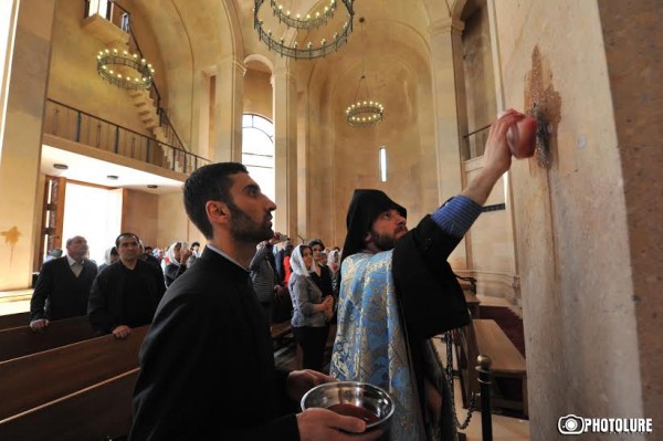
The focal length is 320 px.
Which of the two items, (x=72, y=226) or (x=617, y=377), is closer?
(x=617, y=377)

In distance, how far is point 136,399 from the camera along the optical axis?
0.84 metres

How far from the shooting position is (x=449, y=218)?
1.04 m

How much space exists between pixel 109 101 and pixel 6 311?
35.6 feet

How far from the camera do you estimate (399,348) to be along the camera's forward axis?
1.22 metres

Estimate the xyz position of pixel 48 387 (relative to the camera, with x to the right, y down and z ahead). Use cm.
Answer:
(-199, 117, 227)

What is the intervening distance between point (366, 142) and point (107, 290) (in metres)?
17.9

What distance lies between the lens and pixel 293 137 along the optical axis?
541 inches

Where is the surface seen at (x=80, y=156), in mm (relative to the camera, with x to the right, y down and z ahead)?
(-6561, -1673, 8414)

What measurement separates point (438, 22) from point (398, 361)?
12.8 metres

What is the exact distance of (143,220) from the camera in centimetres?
1275

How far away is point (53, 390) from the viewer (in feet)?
7.59

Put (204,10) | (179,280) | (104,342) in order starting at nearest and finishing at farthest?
(179,280) → (104,342) → (204,10)

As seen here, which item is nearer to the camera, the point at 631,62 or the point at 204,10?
the point at 631,62

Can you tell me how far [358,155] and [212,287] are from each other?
63.2 feet

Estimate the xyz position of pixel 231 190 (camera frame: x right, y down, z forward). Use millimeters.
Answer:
(-397, -118, 1278)

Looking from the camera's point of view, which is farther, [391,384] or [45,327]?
[45,327]

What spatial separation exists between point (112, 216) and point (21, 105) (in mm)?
7904

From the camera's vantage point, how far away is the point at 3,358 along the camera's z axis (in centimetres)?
315

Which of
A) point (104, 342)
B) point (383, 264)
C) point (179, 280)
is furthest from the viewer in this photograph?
point (104, 342)

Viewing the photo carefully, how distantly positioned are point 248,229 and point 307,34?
15.3m

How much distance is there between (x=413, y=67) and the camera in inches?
685

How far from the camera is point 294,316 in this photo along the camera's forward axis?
3.94 meters
